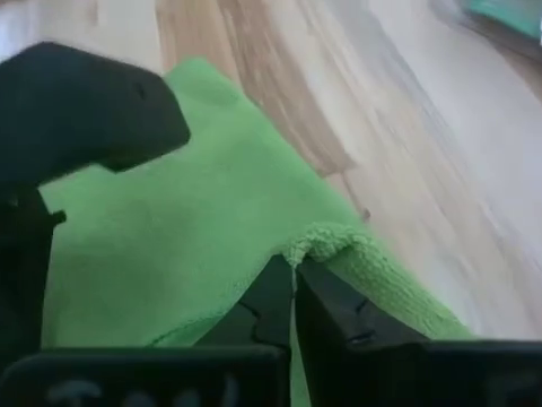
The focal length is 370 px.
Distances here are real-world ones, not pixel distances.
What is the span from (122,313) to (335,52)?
0.585ft

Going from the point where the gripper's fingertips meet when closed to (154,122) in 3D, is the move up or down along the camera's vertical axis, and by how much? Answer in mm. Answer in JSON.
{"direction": "up", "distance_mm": 40}

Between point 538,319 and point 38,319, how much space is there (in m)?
0.180

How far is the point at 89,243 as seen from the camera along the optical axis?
17.1 cm

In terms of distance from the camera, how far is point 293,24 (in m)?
0.230

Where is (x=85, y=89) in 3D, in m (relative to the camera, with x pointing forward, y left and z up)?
(0.073, 0.038, 0.023)

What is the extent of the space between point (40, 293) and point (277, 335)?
0.110m

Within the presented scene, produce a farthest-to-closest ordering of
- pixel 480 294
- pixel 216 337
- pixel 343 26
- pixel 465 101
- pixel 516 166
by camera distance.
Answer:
pixel 343 26, pixel 465 101, pixel 516 166, pixel 480 294, pixel 216 337

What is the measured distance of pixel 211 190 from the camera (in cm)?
17.7

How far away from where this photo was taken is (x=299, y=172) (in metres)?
0.176

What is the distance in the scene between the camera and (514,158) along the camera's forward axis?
0.166 metres

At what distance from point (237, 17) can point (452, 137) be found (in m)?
0.155

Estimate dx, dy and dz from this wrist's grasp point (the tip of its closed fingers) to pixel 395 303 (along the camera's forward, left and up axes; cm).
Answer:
(1.9, -3.8, -1.6)

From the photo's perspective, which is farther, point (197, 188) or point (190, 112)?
point (190, 112)

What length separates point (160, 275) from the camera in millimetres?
161

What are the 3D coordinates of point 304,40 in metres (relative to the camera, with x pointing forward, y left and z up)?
(0.221, -0.020, 0.098)

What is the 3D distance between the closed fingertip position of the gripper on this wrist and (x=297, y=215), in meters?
0.058

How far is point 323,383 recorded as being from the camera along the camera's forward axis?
0.240 feet

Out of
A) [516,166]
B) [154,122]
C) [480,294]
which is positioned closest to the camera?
[154,122]

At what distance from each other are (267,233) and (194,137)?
0.069 metres

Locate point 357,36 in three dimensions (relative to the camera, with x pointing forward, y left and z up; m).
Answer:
(0.217, -0.050, 0.098)

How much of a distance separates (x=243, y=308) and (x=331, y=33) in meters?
0.198

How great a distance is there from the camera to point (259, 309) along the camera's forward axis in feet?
0.231

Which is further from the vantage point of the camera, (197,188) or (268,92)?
(268,92)

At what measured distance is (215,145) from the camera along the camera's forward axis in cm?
18.9

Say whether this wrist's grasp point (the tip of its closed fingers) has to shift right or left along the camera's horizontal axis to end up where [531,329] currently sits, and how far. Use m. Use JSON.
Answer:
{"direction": "right", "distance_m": 0.087}

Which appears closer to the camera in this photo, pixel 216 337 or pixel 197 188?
pixel 216 337
